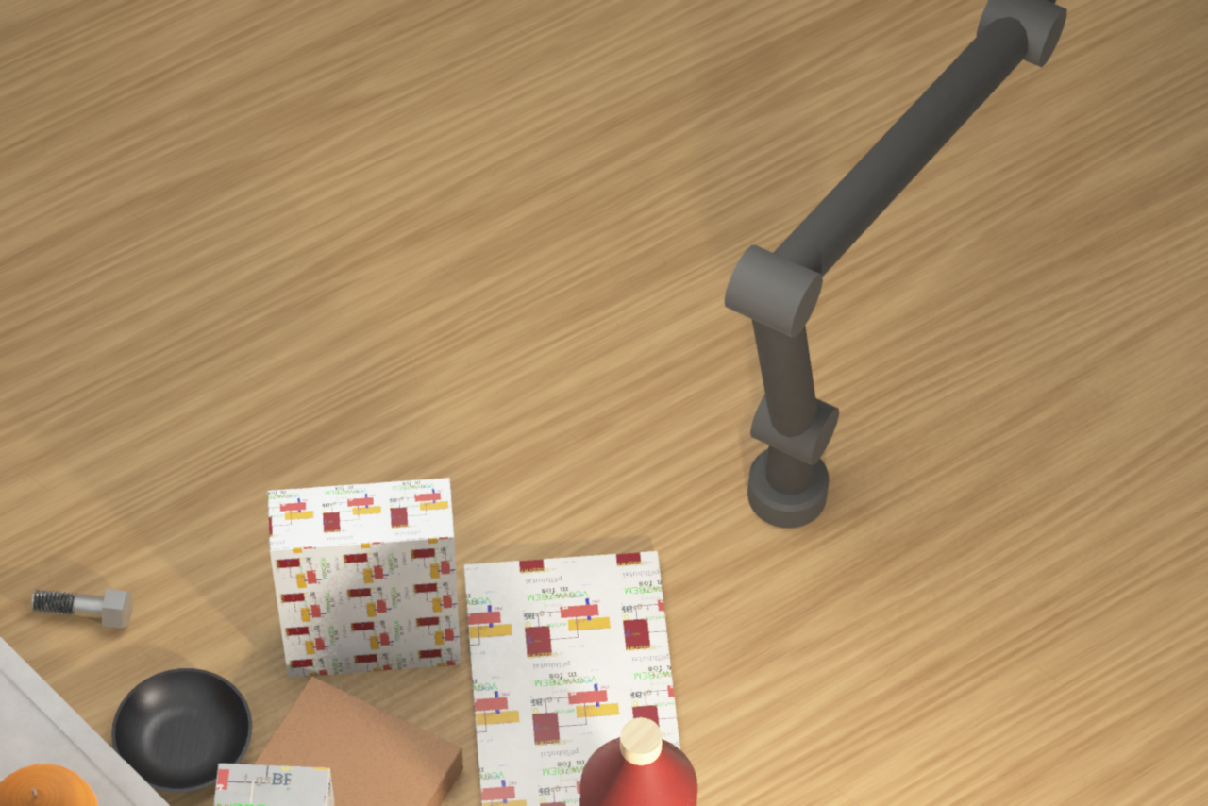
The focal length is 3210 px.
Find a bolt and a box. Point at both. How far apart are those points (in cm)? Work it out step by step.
Bolt: pixel (87, 605), depth: about 271.3 cm
Box: pixel (363, 750), depth: about 262.2 cm
Offset across the image: about 26.6 cm
Depth offset = 271.3 - 262.2 = 9.1 cm
Straight-line distance = sqrt(offset across the image^2 + depth offset^2) = sqrt(26.6^2 + 9.1^2) = 28.1 cm
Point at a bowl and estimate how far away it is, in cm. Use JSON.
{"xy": [182, 729], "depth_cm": 267.0}
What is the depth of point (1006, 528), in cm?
279.4
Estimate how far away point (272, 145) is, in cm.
302.4
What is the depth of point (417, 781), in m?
2.61
